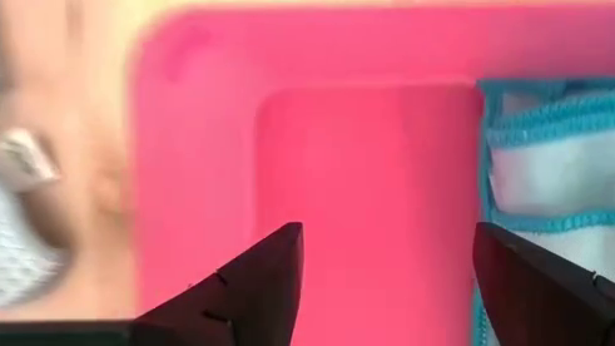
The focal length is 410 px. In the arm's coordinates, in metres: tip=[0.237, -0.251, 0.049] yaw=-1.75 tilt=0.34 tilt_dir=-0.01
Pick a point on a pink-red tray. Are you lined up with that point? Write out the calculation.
Pink-red tray: pixel (358, 198)
Going straight down, the gripper lands at: (382, 219)
Gap right in the picture ≈ -0.011 m
Gap up in the picture ≈ 0.008 m
Picture right, in the arm's axes = (cos(yaw), sin(yaw)) = (cos(-1.75), sin(-1.75)) = (-0.178, -0.984)
Picture up, in the arm's axes = (-sin(yaw), cos(yaw)) = (0.984, -0.178)
Move = gap right · picture right + gap up · picture up = -0.011 · (-0.178, -0.984) + 0.008 · (0.984, -0.178) = (0.010, 0.009) m
Target = tip + move = (0.237, -0.251) + (0.010, 0.009) = (0.247, -0.242) m
Length of the move = √(0.010² + 0.009²) = 0.013 m
Lined up (within 0.02 m)? 0.013 < 0.02, so yes
